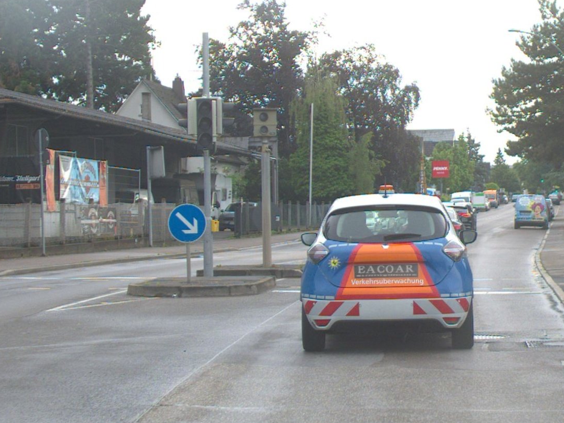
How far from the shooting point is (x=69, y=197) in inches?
2031

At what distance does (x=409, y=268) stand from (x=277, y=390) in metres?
3.06

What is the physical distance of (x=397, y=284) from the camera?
16561mm

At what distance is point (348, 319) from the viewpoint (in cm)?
1658

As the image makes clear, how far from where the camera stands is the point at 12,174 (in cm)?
5066

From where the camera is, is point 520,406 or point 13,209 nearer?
point 520,406

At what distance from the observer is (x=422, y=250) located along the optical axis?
1658 cm

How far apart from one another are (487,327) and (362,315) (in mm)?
3386

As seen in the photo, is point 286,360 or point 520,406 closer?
point 520,406

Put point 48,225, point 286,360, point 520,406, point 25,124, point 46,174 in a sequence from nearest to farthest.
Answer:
point 520,406 → point 286,360 → point 48,225 → point 46,174 → point 25,124

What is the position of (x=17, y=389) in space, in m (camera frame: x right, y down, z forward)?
(-2.04, 1.36, 13.74)

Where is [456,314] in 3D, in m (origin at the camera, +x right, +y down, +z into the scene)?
(1.63, 0.96, 16.56)

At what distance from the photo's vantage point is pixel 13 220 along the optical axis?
167 feet

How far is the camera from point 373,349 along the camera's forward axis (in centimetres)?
1678

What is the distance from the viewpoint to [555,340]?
1811 centimetres

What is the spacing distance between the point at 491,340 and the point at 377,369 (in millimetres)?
3034

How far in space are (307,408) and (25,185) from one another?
38744mm

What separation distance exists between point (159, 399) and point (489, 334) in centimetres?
674

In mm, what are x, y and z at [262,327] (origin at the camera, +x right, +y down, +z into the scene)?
(-213, 1283, 19733)

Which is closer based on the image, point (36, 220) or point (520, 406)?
point (520, 406)

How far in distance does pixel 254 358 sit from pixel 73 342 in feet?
8.07

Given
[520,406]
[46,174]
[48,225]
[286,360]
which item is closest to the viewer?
[520,406]

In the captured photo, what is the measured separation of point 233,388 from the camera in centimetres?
1384
